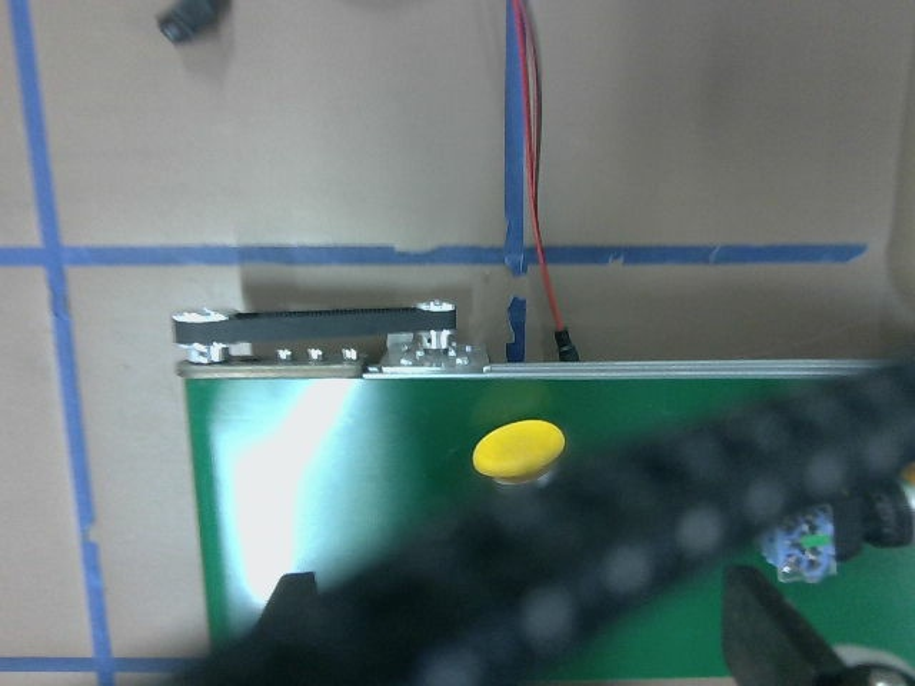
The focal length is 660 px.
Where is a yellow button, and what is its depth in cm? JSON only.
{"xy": [519, 450], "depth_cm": 28.9}
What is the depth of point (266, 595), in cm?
30.4
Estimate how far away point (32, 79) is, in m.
0.33
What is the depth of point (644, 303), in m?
0.35
